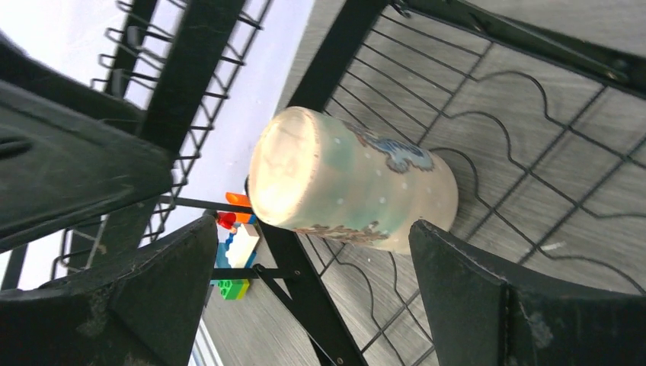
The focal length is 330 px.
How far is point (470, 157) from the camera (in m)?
0.261
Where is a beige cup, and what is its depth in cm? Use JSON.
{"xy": [346, 184], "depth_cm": 19.2}
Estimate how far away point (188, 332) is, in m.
0.116
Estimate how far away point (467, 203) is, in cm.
25.6
